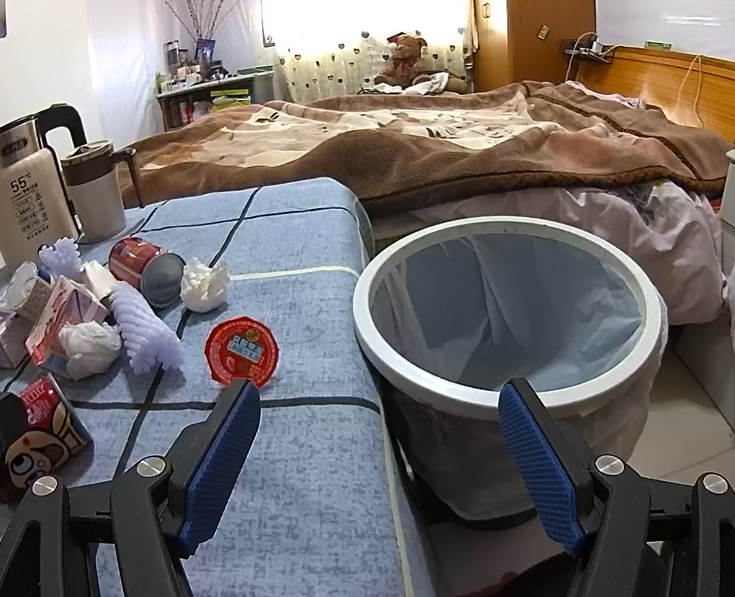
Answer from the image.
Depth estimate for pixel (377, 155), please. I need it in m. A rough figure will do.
0.72
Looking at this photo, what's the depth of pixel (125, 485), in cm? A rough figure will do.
7
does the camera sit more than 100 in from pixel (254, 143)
no
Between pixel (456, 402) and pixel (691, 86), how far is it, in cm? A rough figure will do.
156
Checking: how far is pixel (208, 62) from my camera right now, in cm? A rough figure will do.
234
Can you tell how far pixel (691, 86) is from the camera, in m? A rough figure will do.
0.93
